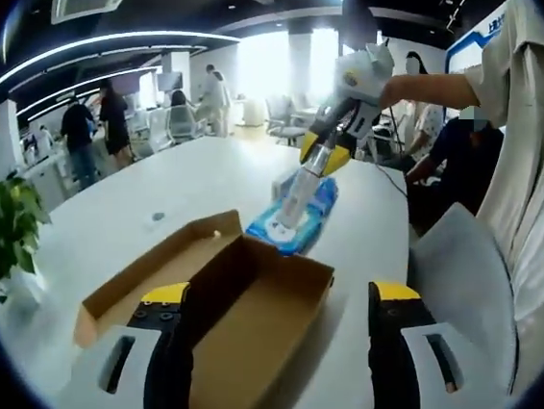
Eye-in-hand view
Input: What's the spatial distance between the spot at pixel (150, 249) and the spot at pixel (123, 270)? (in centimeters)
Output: That's roughly 7.1 centimeters.
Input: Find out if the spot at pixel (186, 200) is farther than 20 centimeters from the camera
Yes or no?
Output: Yes.
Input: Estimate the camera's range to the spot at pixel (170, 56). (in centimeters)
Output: About 406.6 centimeters from the camera.
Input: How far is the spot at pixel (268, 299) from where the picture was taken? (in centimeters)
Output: Somewhere near 30.5 centimeters.
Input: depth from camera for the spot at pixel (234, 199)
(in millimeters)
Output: Roughly 570 millimeters from the viewpoint.
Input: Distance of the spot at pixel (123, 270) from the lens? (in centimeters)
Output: It's roughly 27.9 centimeters from the lens.
